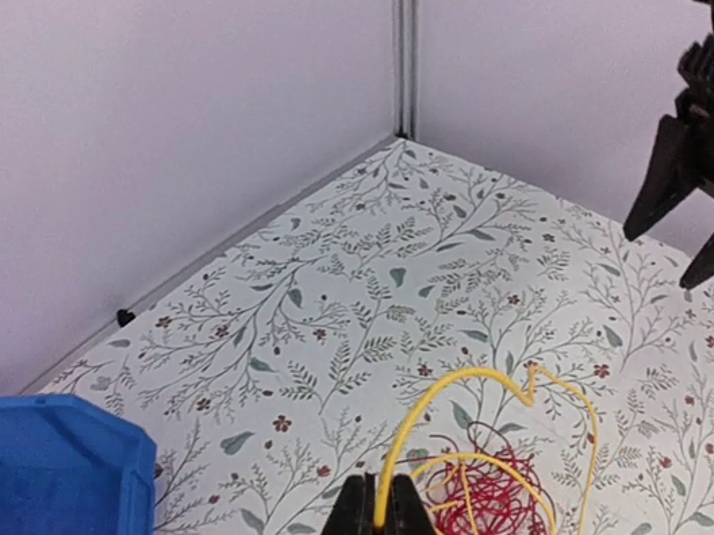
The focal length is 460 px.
> Is pixel (594, 441) farther from the camera than pixel (191, 335)?
No
> What's the distance to pixel (52, 50) from the camera position in m?
0.329 m
> please estimate depth for pixel (487, 293)
(Unit: m)
0.497 m
> At what distance from the camera does pixel (171, 432) appear in m?
0.390 m
> From where this photo was taken, how far away is pixel (158, 319) in m?
0.495 m
> At what distance from the camera does pixel (555, 60) appear in m?
0.564 m
